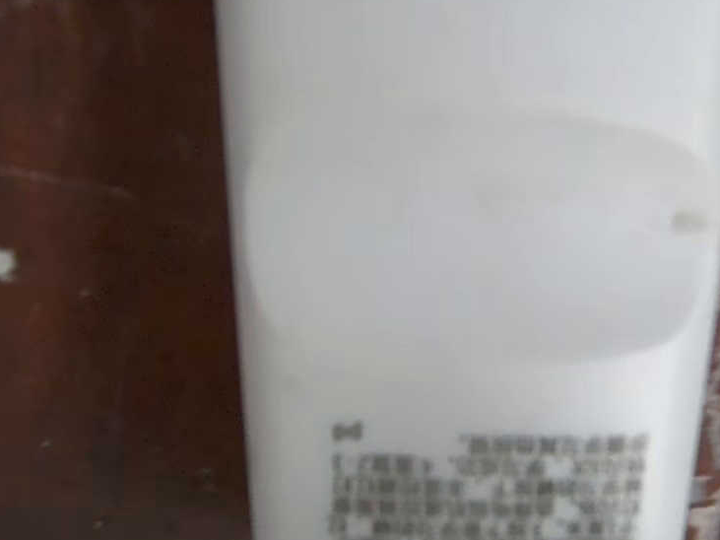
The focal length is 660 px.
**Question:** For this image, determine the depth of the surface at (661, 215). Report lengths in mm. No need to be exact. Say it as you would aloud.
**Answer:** fifty-seven millimetres

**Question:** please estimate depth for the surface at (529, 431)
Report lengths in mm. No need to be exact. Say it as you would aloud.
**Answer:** sixty-one millimetres

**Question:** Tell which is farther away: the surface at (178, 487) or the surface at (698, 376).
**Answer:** the surface at (178, 487)

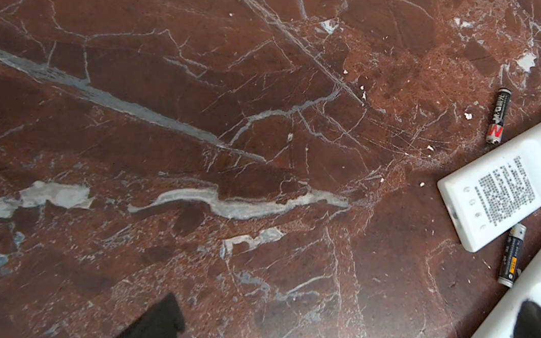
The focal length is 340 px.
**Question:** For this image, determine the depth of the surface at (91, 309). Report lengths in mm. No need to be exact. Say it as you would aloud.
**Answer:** two hundred ten millimetres

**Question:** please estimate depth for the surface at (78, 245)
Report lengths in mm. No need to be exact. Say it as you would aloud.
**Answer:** two hundred twelve millimetres

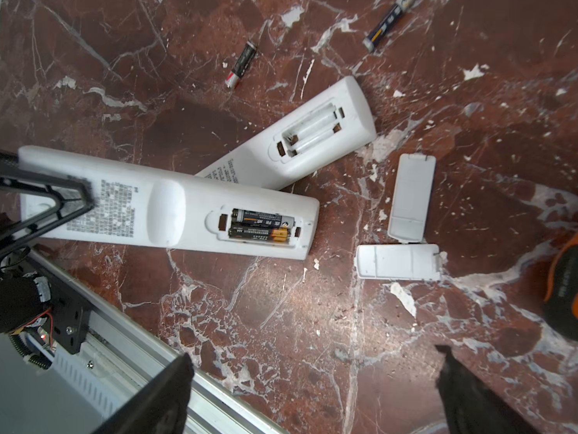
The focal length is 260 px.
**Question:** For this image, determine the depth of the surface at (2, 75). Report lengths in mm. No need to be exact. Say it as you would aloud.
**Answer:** four hundred seventy-one millimetres

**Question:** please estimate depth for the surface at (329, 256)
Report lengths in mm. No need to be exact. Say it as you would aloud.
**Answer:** two hundred twenty-one millimetres

